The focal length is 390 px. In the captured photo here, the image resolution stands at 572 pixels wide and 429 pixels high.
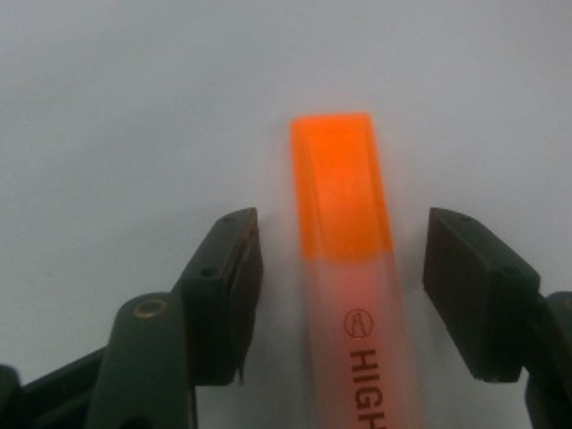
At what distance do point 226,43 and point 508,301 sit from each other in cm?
10.9

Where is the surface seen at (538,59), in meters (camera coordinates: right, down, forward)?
(0.085, -0.052, 0.124)

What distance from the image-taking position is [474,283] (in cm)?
7.1

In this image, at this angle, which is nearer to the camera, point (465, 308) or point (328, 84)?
point (465, 308)

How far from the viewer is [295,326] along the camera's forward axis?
106mm

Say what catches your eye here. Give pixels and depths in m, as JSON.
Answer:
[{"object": "orange-capped highlighter", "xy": [342, 206], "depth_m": 0.099}]

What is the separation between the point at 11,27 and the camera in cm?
12.6

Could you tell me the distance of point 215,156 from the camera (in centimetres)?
11.7

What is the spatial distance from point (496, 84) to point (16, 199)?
0.150 metres

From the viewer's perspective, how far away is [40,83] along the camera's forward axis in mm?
122

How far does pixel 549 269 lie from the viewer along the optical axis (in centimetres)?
11.0

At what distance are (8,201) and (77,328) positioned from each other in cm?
4.2

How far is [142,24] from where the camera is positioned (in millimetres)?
127

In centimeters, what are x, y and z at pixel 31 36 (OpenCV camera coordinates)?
(-8.0, -5.6, 12.5)

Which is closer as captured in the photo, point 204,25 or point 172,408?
point 172,408

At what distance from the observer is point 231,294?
0.070 meters

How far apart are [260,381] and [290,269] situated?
31mm
